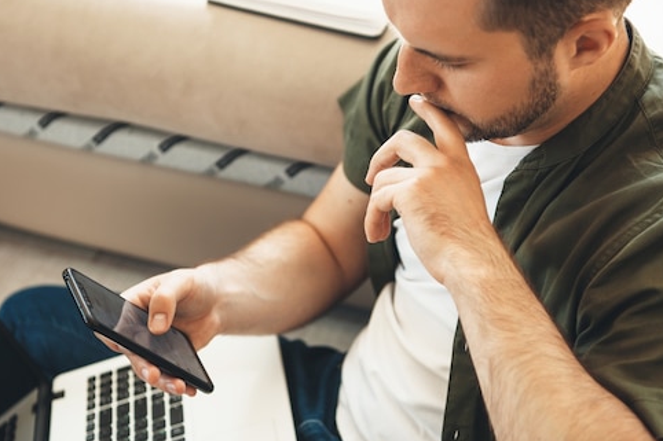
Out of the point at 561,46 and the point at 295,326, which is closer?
the point at 561,46

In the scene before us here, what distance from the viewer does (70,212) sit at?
5.13ft

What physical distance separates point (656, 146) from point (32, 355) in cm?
80

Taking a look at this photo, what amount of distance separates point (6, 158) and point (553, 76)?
3.41ft

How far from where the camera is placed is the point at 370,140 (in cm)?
107

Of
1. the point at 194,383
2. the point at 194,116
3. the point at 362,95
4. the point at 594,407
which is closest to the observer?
the point at 594,407

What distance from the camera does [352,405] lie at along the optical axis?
105 cm

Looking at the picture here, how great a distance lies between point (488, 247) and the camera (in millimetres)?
814

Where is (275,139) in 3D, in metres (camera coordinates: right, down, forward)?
(-0.08, -0.12, 1.29)

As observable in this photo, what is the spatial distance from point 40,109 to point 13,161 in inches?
5.4

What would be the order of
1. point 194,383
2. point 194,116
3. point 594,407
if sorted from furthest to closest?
point 194,116, point 194,383, point 594,407

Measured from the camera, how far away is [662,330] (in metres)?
0.73

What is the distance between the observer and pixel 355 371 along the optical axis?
1.08 metres

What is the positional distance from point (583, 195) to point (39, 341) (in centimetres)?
72

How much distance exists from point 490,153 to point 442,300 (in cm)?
16

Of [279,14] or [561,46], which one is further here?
[279,14]

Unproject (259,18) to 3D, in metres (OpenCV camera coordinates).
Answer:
(-0.10, -0.28, 1.27)

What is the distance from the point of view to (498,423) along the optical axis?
2.48 ft

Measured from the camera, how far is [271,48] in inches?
48.9

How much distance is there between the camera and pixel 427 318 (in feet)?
3.27

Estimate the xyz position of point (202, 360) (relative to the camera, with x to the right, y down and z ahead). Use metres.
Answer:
(-0.16, 0.17, 1.09)

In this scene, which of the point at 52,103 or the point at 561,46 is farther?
the point at 52,103

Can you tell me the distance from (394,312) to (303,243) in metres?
0.14
